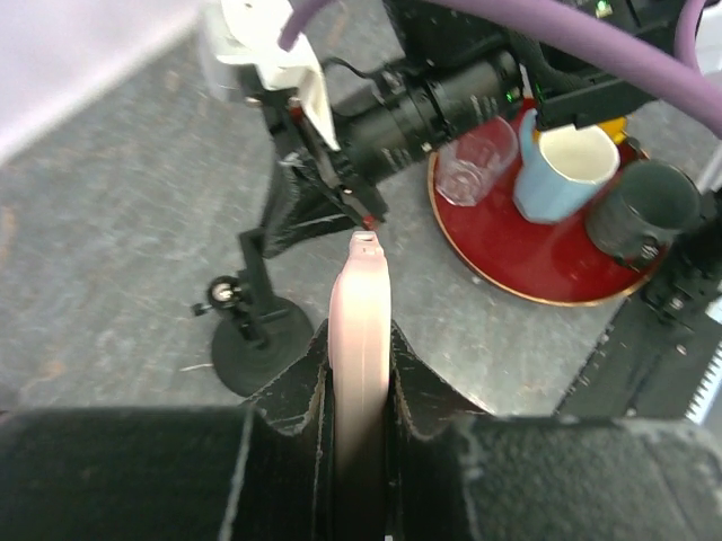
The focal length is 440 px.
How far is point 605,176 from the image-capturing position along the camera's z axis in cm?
44.5

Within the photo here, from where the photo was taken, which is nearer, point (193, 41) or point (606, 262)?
point (606, 262)

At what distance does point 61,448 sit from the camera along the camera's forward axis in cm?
3.3

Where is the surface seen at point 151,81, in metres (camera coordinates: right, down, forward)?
(-0.301, -0.266, 0.611)

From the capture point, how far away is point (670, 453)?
3.2 cm

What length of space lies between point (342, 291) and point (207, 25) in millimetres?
159

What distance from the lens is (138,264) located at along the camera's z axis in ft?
1.673

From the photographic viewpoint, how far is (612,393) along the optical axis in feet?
1.574

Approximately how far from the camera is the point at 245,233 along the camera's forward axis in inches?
12.95

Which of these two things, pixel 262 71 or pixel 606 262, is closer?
pixel 262 71

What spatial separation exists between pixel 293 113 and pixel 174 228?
35.6cm

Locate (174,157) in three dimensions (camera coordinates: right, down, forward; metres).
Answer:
(-0.249, -0.148, 0.567)

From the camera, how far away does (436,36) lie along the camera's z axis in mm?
210

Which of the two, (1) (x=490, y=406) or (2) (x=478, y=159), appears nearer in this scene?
(1) (x=490, y=406)

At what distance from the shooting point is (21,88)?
21.68 inches

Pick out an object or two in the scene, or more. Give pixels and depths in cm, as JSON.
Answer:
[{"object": "pink phone", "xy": [361, 282], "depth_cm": 9.7}]

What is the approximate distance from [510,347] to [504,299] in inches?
2.25

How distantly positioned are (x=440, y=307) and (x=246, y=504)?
1.568ft
